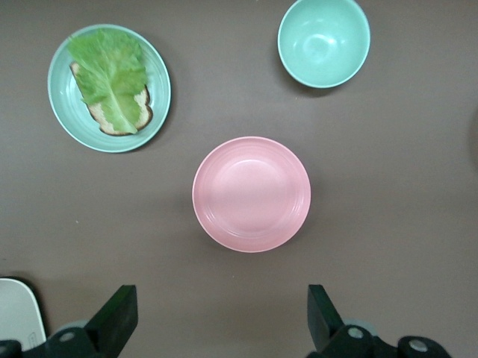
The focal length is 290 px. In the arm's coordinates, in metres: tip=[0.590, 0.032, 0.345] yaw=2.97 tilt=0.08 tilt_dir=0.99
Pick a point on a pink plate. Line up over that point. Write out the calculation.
Pink plate: at (252, 194)
Spot straight below the gripper: (241, 185)
Offset right in the picture ≈ 0.019 m
Offset up in the picture ≈ -0.015 m
Picture right, in the arm's axes = (cos(yaw), sin(yaw)) = (cos(2.97), sin(2.97)) = (-0.985, 0.171)
Picture up, in the arm's axes = (-sin(yaw), cos(yaw)) = (-0.171, -0.985)
Move = offset right × picture right + offset up × picture up = 0.019 × (-0.985, 0.171) + (-0.015) × (-0.171, -0.985) = (-0.016, 0.018) m
Target = tip + move = (0.590, 0.032) + (-0.016, 0.018) = (0.574, 0.050) m
Distance to move = √((-0.016)² + 0.018²) = 0.024 m
Lined up before the move (within 0.02 m)? 0.024 ≥ 0.02, so no
